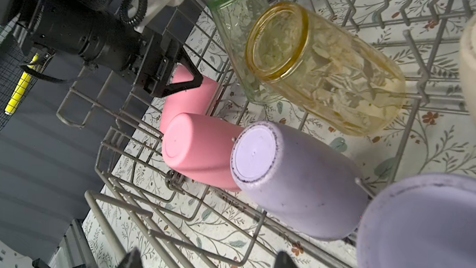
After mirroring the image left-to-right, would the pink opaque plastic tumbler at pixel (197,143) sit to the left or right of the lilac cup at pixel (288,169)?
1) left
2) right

2)

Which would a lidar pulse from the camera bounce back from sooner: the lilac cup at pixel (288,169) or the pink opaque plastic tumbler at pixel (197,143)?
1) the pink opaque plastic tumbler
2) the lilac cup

2)

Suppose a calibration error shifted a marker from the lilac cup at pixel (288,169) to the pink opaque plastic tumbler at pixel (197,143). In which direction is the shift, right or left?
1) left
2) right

1)

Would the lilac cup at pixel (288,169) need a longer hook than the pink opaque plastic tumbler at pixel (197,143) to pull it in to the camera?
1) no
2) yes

1)

